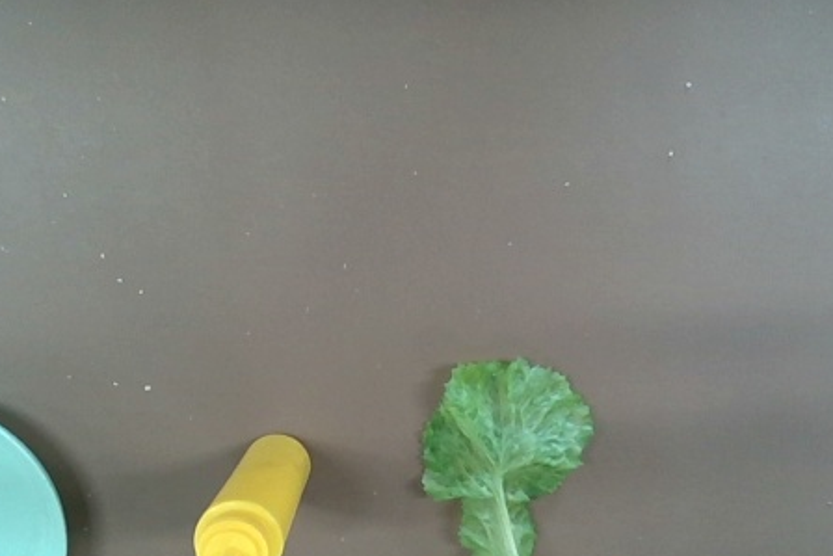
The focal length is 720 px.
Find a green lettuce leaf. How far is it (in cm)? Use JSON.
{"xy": [508, 430], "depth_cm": 49.9}
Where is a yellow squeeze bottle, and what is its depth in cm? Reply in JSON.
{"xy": [240, 536], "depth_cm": 36.8}
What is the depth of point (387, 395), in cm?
51.2
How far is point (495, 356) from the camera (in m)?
0.508
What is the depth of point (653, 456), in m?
0.522
